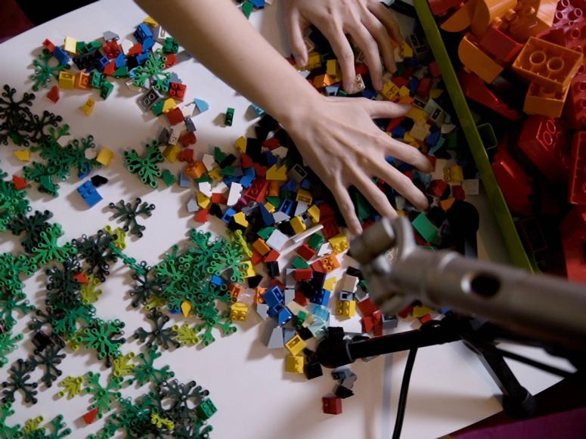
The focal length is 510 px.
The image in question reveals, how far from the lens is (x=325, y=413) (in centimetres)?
67

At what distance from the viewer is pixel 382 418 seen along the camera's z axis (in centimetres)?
68

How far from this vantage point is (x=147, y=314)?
26.6 inches

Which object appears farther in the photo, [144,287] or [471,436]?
[471,436]

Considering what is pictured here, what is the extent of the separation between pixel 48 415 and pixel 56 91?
43 cm

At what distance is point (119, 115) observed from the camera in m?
0.71

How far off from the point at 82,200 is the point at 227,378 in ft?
1.01

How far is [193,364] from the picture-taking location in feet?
2.20

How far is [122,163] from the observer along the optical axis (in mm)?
701

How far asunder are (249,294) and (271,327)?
0.17 feet

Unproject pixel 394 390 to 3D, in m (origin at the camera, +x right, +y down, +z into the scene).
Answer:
(0.13, 0.23, 0.68)

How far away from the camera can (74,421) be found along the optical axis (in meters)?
0.66

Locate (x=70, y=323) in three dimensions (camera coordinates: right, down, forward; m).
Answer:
(-0.29, 0.14, 0.67)

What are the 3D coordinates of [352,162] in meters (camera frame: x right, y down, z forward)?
(0.08, -0.08, 0.69)

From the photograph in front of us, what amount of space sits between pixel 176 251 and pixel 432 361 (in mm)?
377

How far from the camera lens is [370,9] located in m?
0.74

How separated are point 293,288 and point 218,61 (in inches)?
12.2

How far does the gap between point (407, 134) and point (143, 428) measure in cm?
54

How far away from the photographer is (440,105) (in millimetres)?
744

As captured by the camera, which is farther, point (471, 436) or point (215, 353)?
point (471, 436)
